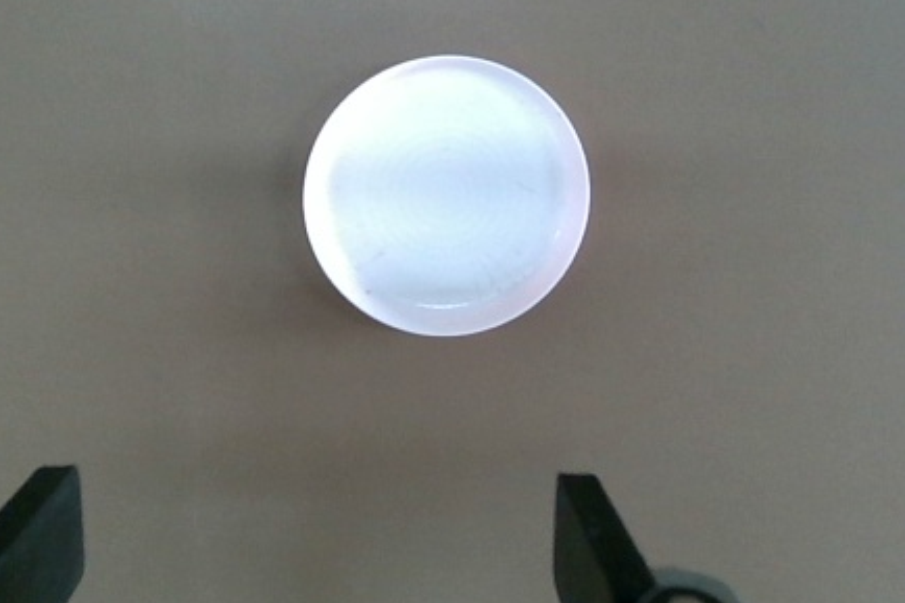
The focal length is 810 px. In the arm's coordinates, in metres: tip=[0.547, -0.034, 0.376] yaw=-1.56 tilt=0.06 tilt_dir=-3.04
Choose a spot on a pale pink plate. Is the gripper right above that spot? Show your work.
Pale pink plate: at (447, 197)
Where the gripper would land: (353, 187)
Error right in the picture: about 0.063 m
Error up in the picture: about -0.008 m
Picture right, in the arm's axes = (cos(yaw), sin(yaw)) = (cos(-1.56), sin(-1.56)) = (0.011, -1.000)
Picture up, in the arm's axes = (-sin(yaw), cos(yaw)) = (1.000, 0.011)
Move = error right * picture right + error up * picture up = 0.063 * (0.011, -1.000) + (-0.008) * (1.000, 0.011) = (-0.007, -0.063) m
Target = tip + move = (0.547, -0.034) + (-0.007, -0.063) = (0.540, -0.097) m
Distance to move = sqrt((-0.007)^2 + (-0.063)^2) = 0.063 m
Lined up (within 0.02 m)? 0.063 >= 0.02, so no
